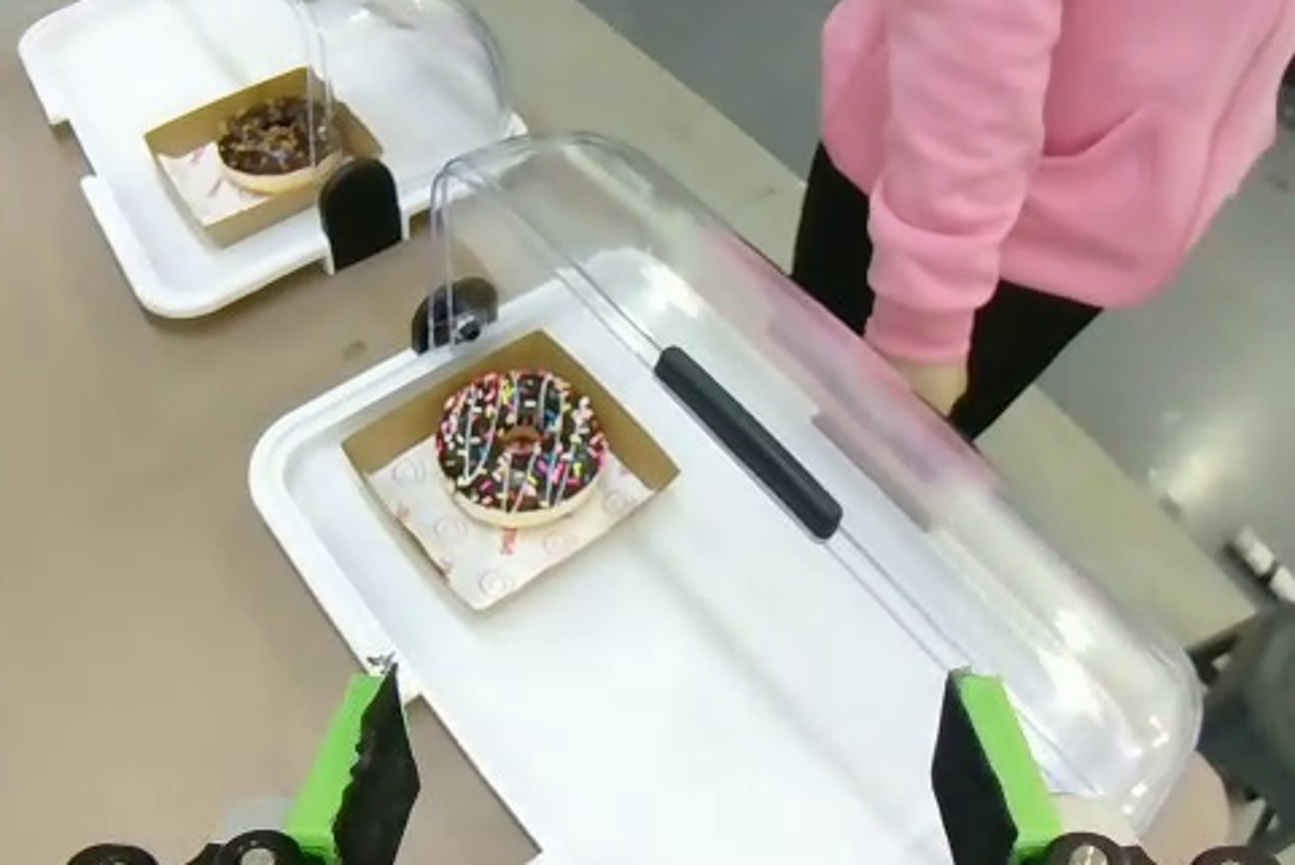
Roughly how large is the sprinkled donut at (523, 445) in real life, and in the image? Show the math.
True size ≈ 8.8 cm
Endpoints: (447, 477), (594, 417)
Size in the image = √((594 - 447)² + (477 - 417)²) = 159 px
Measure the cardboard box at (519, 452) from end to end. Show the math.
True size ≈ 14.0 cm
Endpoints: (411, 536), (603, 388)
Size in the image = √((603 - 411)² + (536 - 388)²) = 242 px
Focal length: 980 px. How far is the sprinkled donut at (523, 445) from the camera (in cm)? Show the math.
Depth = focal length · true size / size in the image = 980 · 8.8 / 159 = 54.2 cm
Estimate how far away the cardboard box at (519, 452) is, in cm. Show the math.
Depth = focal length · true size / size in the image = 980 · 14.0 / 242 = 56.7 cm
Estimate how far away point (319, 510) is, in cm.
51.4
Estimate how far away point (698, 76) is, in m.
2.387
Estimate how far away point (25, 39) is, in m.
0.719
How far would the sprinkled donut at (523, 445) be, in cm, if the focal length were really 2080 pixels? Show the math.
Depth = focal length · true size / size in the image = 2080 · 8.8 / 159 = 115.1 cm
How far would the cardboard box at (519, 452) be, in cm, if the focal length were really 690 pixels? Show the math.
Depth = focal length · true size / size in the image = 690 · 14.0 / 242 = 39.9 cm
